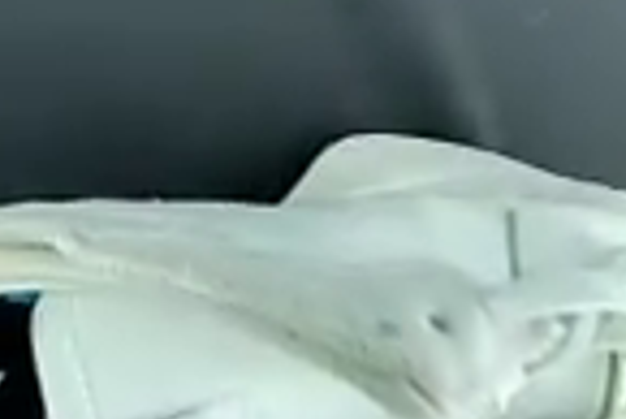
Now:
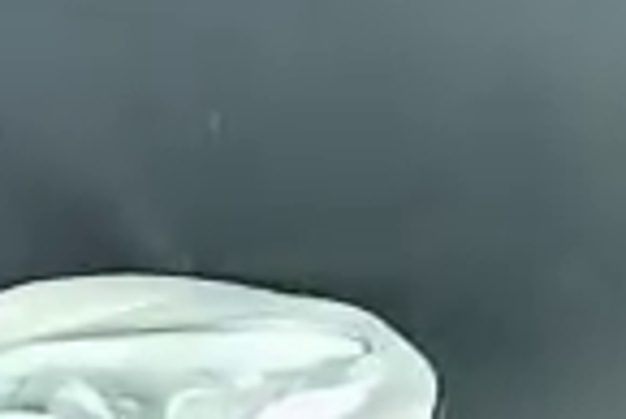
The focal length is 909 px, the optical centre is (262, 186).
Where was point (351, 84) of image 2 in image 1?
out of view
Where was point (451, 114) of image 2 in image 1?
out of view
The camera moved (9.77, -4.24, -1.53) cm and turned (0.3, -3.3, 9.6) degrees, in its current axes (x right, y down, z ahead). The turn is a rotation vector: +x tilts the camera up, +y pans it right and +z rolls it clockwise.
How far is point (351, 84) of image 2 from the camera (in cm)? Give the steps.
Same point in image 1: out of view, so can't triangulate
Estimated depth ≈ 28.7 cm
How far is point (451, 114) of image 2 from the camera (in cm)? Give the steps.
Same point in image 1: out of view, so can't triangulate
Estimated depth ≈ 30.3 cm
